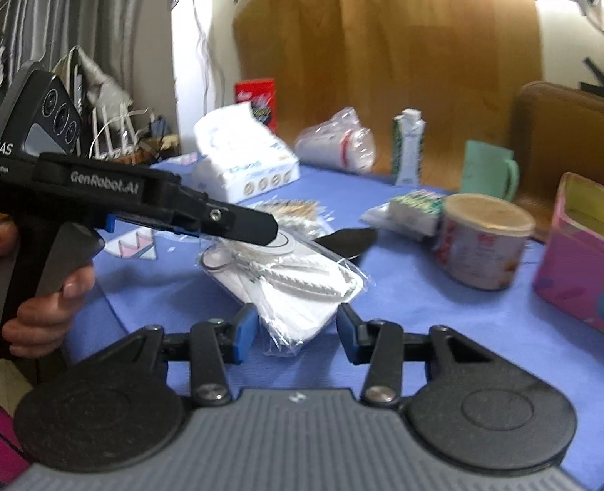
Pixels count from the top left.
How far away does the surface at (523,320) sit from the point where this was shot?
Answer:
About 156 mm.
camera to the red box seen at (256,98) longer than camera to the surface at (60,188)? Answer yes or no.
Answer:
Yes.
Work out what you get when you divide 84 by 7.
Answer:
Dividing 84 by 7 gives 12.
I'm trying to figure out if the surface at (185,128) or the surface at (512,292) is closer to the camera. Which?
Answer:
The surface at (512,292).
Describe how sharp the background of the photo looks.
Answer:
Slightly soft and blurry.
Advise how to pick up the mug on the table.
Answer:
Grip it gently by the handle or around its body, keeping it upright in case there is something inside.
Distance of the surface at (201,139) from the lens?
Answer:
About 347 mm.
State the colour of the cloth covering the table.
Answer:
The tablecloth is mainly blue.
